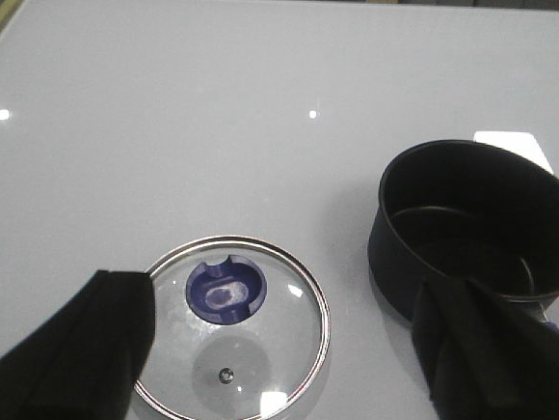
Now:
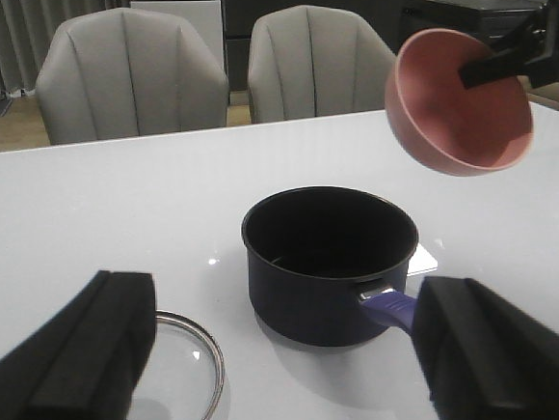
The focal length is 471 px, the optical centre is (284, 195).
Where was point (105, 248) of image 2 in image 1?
[226, 148]
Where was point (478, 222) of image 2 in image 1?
out of view
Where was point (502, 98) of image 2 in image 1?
out of view
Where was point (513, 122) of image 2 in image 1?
out of view
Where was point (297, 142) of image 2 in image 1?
[455, 46]
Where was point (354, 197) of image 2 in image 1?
[524, 170]
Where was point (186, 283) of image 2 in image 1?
[303, 213]
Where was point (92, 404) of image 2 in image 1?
on the gripper
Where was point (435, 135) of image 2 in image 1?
out of view
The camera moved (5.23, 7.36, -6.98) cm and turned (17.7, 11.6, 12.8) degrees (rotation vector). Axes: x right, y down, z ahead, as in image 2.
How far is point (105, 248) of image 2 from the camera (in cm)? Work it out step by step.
Match in image 1: (226, 148)
Lens distortion: small
Without the rotation = (226, 148) rotated by (-17.7, -11.6, -12.8) degrees = (130, 322)
Parallax in y = 322 - 248 = 74 px
Pixels from centre = 322 - 195 = 127 px
Depth = (focal length * move down - pixels from centre * move ahead) / parallax = (471 * 7.36 - 127 * (-6.98)) / 74 = (3466.56 - (-886.46)) / 74 = 4353.02 / 74 = 58.8 cm
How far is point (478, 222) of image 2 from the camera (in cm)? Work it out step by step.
Match in image 1: out of view, so can't triangulate
Depth by eye ~ 62.8 cm
